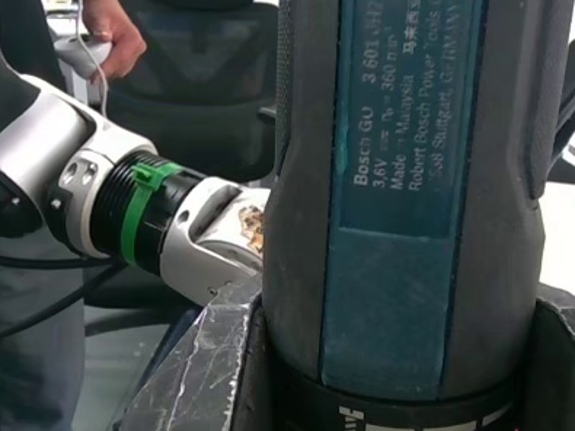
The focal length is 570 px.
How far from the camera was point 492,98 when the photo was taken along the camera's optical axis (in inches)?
2.32

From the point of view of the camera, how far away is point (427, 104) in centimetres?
5.9

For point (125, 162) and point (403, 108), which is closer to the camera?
point (403, 108)

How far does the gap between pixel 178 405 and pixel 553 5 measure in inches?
2.32

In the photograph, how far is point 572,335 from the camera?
0.214ft

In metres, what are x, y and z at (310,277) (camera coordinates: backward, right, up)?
(-0.067, 0.003, -0.007)

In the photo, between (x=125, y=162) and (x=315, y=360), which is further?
(x=125, y=162)

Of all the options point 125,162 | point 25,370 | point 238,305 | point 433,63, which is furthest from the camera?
point 25,370

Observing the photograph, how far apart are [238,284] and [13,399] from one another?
2.841 ft

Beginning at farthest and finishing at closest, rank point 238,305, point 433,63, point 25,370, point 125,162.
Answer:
point 25,370
point 125,162
point 238,305
point 433,63

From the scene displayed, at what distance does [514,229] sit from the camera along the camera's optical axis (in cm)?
6.3

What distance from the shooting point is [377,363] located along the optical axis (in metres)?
0.067

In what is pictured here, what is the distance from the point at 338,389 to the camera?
70 mm

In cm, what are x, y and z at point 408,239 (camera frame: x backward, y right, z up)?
(-6.2, 1.3, -0.3)

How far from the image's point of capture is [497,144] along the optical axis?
0.196 ft

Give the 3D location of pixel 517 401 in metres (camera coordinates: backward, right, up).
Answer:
(-0.076, 0.032, -0.026)

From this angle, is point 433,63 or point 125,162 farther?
point 125,162

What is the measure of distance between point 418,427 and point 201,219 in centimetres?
18.7

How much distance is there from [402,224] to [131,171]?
21.8 cm

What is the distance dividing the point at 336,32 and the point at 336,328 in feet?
0.109

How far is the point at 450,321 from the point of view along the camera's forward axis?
6.4 centimetres

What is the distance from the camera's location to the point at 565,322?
0.222ft

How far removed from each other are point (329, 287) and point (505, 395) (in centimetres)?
2.9
